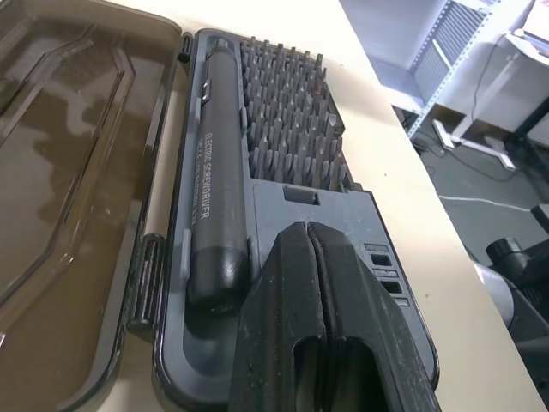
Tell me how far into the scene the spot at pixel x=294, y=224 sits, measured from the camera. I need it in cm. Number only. 9.8
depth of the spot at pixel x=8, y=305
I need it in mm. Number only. 86
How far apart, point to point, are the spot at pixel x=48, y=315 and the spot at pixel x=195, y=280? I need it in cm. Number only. 4.0
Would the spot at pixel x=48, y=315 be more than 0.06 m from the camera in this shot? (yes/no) Yes
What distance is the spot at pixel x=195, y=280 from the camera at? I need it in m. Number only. 0.091
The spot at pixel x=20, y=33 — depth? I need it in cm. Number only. 17.1
